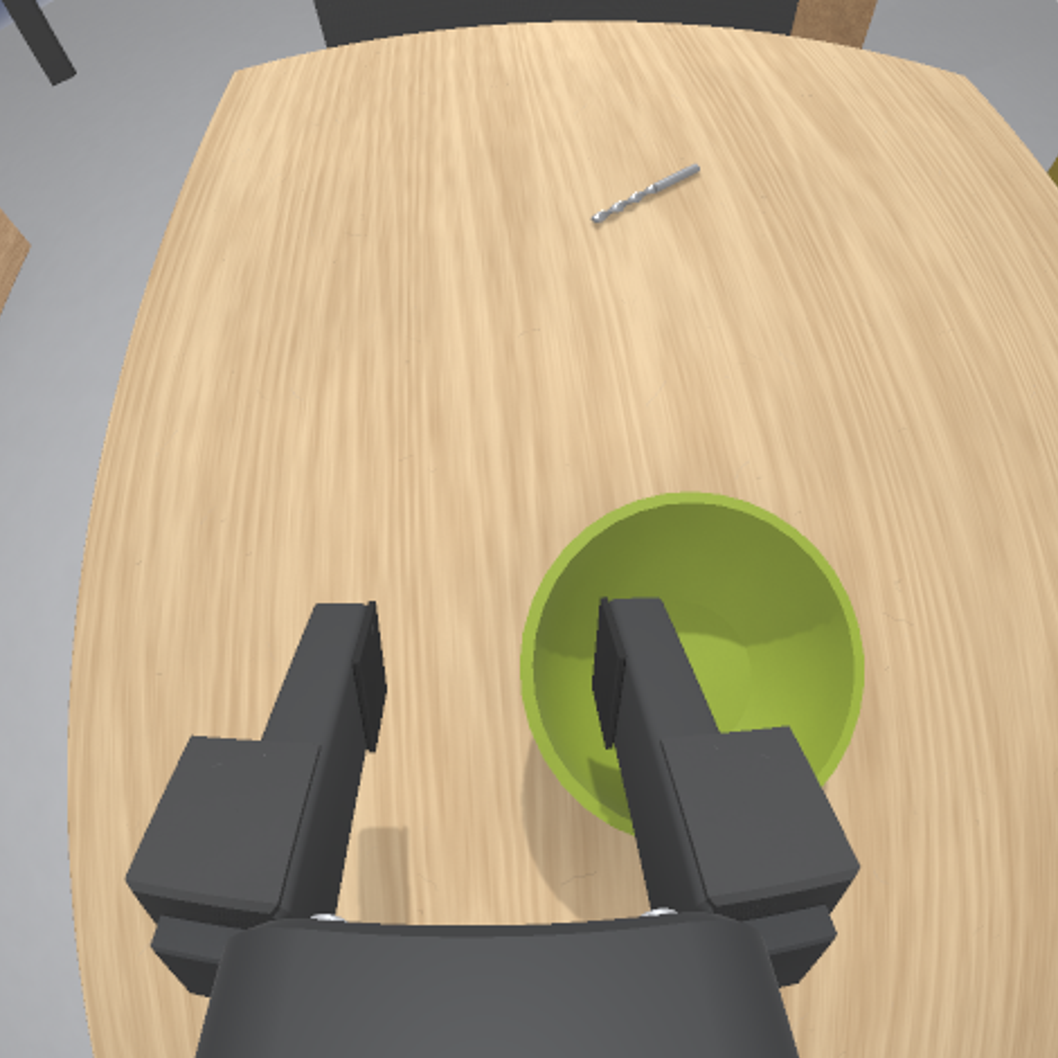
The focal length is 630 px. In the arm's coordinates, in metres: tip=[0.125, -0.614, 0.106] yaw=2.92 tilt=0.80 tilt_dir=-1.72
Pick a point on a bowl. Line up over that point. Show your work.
Bowl: at (728, 620)
Spot straight below the gripper: (500, 671)
Error right in the image ≈ 0.066 m
Error up in the image ≈ 0.011 m
Image right, in the arm's axes = (cos(yaw), sin(yaw)) = (cos(2.92), sin(2.92)) = (-0.976, 0.220)
Image up, in the arm's axes = (-sin(yaw), cos(yaw)) = (-0.220, -0.976)
Move = error right × image right + error up × image up = 0.066 × (-0.976, 0.220) + 0.011 × (-0.220, -0.976) = (-0.067, 0.004) m
Goal = tip + move = (0.125, -0.614) + (-0.067, 0.004) = (0.058, -0.610) m
Length of the move = √((-0.067)² + 0.004²) = 0.067 m
Already lined up (within 0.02 m)? 0.067 ≥ 0.02, so no
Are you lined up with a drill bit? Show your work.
Drill bit: at (649, 190)
Spot straight below the gripper: (500, 671)
Error right in the image ≈ 0.068 m
Error up in the image ≈ 0.191 m
Image right, in the arm's axes = (cos(yaw), sin(yaw)) = (cos(2.92), sin(2.92)) = (-0.976, 0.220)
Image up, in the arm's axes = (-sin(yaw), cos(yaw)) = (-0.220, -0.976)
Move = error right × image right + error up × image up = 0.068 × (-0.976, 0.220) + 0.191 × (-0.220, -0.976) = (-0.108, -0.171) m
Goal = tip + move = (0.125, -0.614) + (-0.108, -0.171) = (0.017, -0.785) m
Length of the move = √((-0.108)² + (-0.171)²) = 0.202 m
Lined up (within 0.02 m)? 0.202 ≥ 0.02, so no
